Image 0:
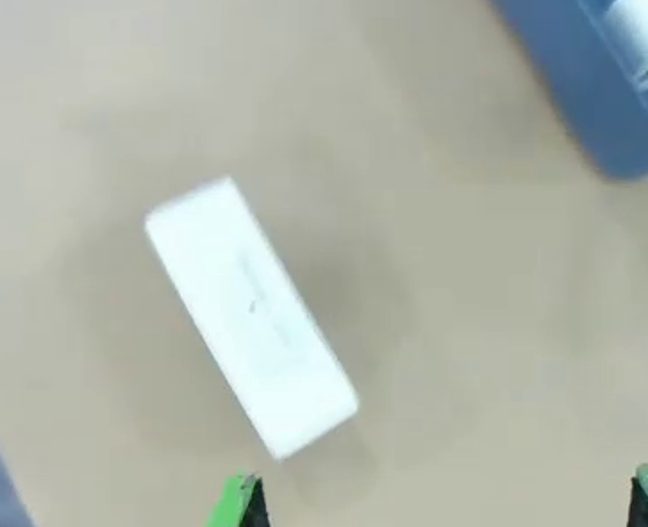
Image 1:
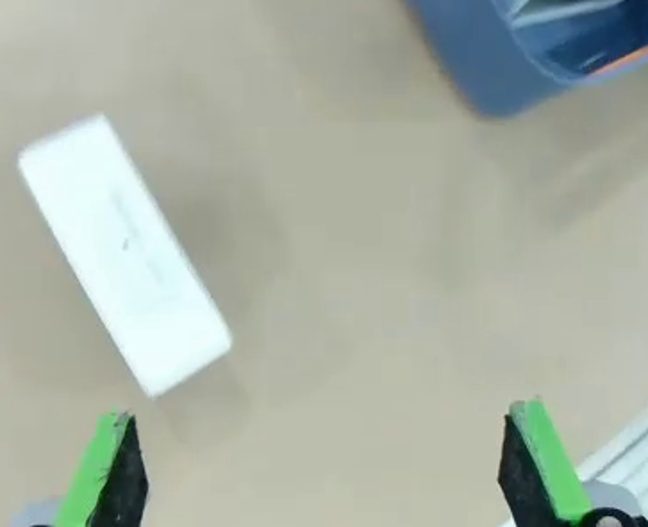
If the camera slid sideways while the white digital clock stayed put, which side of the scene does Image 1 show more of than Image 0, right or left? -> right
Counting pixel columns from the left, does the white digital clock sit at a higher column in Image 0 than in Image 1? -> yes
